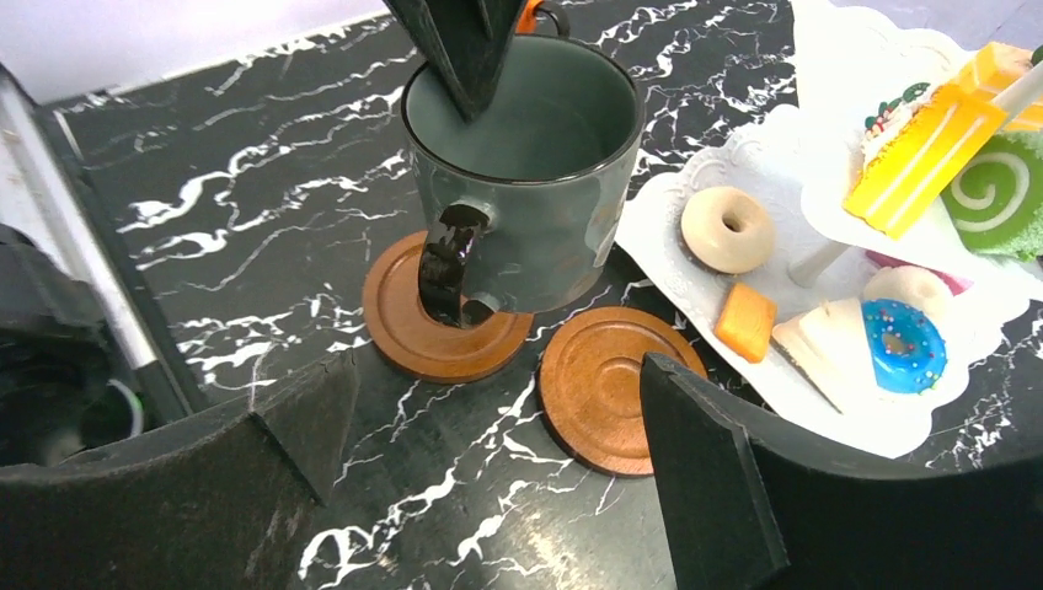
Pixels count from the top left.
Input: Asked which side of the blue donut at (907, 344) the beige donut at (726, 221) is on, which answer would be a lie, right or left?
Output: Right
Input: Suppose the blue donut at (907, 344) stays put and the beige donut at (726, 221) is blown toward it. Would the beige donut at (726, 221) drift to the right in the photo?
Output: Yes
